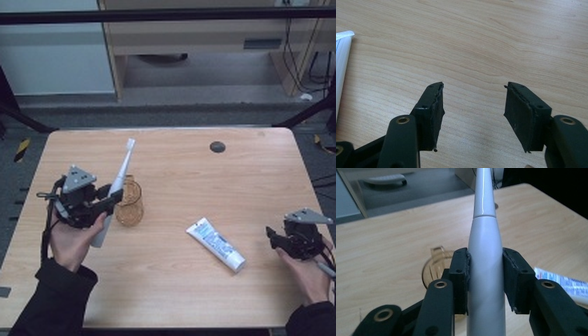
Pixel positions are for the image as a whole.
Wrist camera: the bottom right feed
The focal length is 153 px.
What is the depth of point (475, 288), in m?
0.09
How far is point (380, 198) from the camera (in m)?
1.45
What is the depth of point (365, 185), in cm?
159.3
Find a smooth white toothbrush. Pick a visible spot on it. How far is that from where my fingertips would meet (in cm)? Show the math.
Where the fingertips would meet: at (482, 254), depth ≈ 11.2 cm
Smooth white toothbrush: at (485, 273), depth ≈ 9.1 cm
Ahead = object depth - fingertip depth = 9.1 - 11.2 = -2.1 cm
Right of the fingertips ≈ 0.0 cm
Down from the fingertips ≈ 1.1 cm
Distance = √(ahead² + right² + down²) = √((-2.1)² + 0.0² + 1.1²) = 2.4 cm
